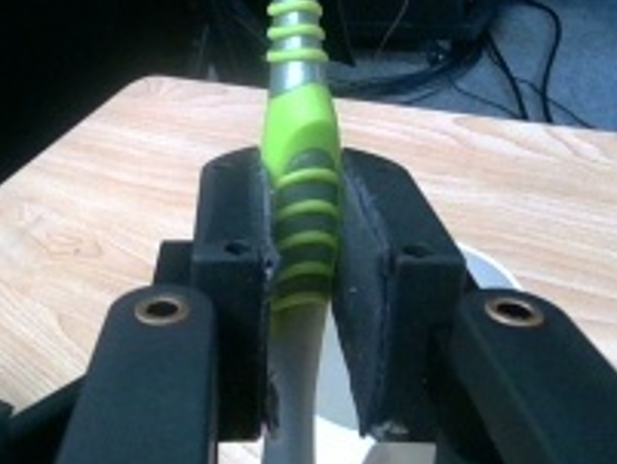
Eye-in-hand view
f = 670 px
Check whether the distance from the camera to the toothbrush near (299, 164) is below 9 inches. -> yes
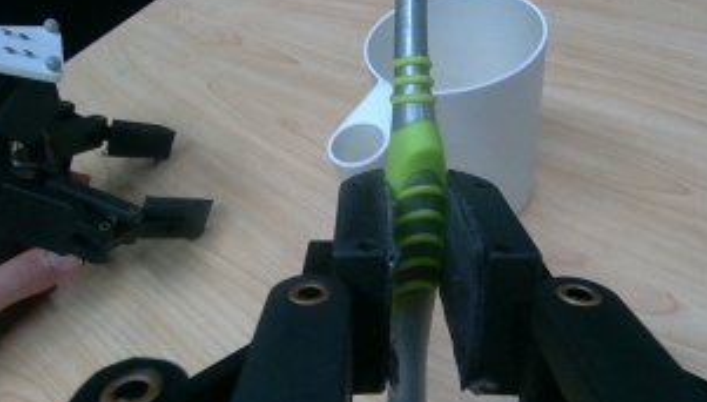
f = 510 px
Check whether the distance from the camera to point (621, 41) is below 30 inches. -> yes
